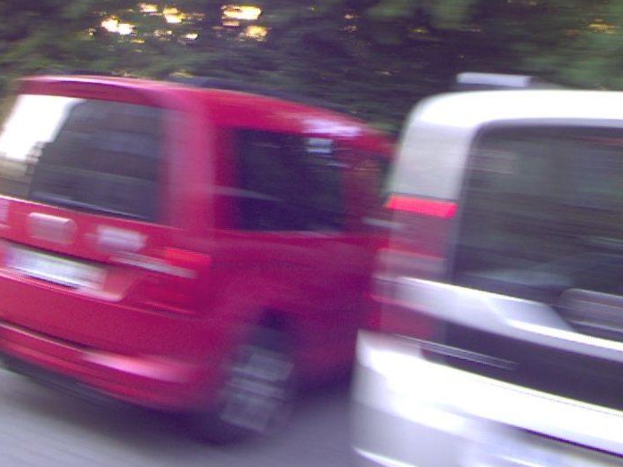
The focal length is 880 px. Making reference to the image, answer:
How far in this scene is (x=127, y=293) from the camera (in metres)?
4.15

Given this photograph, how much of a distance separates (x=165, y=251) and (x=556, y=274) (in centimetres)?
177

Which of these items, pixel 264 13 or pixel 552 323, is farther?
pixel 264 13

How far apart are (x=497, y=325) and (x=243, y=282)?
1645 mm

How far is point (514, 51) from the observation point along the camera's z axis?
8818 millimetres

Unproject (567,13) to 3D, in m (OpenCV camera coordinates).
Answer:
(2.54, -2.12, 8.87)

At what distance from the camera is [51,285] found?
4.40m

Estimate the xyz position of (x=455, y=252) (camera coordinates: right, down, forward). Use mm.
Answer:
(523, 66, 3257)

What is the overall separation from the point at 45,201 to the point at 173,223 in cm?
85

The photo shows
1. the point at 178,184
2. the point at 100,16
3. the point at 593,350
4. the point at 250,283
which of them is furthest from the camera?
the point at 100,16

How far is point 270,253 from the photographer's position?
459cm

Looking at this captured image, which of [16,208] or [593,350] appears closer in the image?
[593,350]

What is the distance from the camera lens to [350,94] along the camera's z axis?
9302mm

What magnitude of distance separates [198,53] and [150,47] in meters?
0.75

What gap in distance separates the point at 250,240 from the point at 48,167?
111cm

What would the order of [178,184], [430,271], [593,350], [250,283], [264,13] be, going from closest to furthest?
[593,350] < [430,271] < [178,184] < [250,283] < [264,13]

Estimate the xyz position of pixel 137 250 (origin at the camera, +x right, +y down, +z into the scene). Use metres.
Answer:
(-0.82, 0.08, 4.12)

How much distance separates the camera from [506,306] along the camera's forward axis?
3.09 metres

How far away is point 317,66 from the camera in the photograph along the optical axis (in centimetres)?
981

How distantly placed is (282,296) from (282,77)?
5838 millimetres

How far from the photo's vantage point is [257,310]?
4495 millimetres

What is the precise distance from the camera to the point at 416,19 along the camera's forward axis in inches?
356

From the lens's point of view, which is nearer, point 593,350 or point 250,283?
point 593,350
